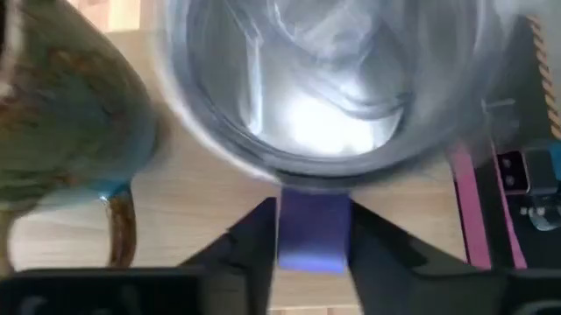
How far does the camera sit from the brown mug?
100 millimetres.

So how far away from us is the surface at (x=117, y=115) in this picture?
129 millimetres.

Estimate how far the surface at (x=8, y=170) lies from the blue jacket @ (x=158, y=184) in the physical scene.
I can't find the blue jacket in this picture.

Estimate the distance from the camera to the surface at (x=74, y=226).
211 millimetres.

